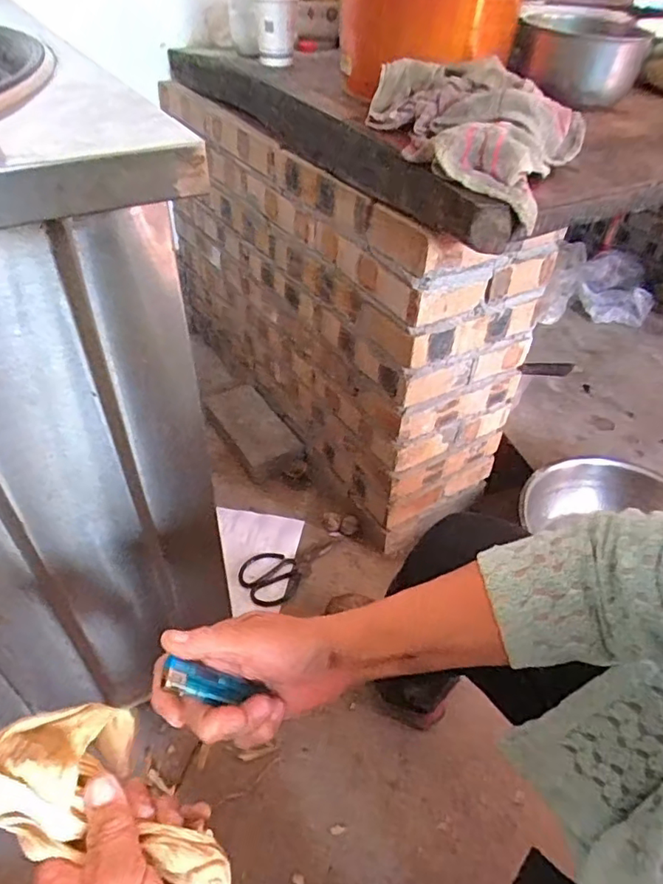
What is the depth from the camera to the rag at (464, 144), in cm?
62.5
